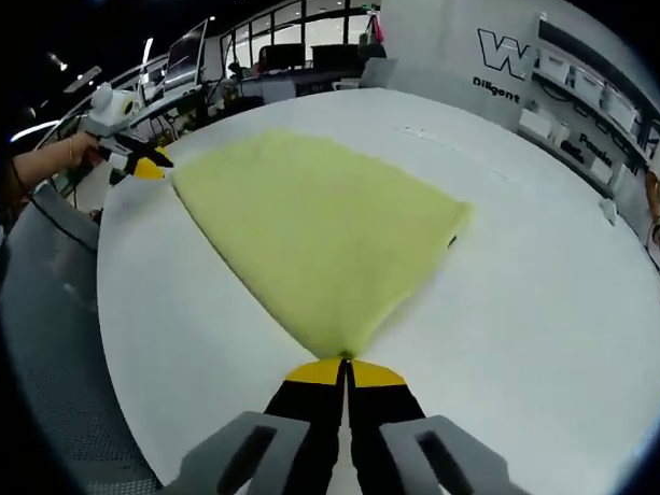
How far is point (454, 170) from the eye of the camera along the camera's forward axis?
0.954 feet

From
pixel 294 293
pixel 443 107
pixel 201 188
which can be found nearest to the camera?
pixel 294 293

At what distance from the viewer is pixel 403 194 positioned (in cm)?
23.3

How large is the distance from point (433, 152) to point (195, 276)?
38.1 centimetres

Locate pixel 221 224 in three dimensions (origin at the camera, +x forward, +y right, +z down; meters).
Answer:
(0.211, -0.110, -0.024)

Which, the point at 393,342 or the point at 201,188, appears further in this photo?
the point at 201,188

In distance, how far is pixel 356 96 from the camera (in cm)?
69.7

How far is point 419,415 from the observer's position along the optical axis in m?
0.058

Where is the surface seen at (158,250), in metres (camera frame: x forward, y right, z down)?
(0.193, -0.183, 0.001)

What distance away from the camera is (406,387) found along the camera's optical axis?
0.075 meters

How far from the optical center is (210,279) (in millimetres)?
168

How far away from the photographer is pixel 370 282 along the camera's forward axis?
0.155 m

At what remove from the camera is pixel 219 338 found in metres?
0.134

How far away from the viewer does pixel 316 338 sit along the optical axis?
0.133 metres

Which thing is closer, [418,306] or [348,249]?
[418,306]

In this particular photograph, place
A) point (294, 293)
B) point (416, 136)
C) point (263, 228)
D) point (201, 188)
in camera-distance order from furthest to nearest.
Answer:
1. point (416, 136)
2. point (201, 188)
3. point (263, 228)
4. point (294, 293)

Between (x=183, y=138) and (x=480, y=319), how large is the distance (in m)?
0.721

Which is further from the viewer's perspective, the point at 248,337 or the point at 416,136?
the point at 416,136

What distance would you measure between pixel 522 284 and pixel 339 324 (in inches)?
6.85

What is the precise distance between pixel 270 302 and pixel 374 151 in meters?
0.276

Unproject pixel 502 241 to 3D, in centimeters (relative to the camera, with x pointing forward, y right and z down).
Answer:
(19.1, 18.2, -0.8)

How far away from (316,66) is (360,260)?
390.6cm

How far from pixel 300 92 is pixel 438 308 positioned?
7.483 feet
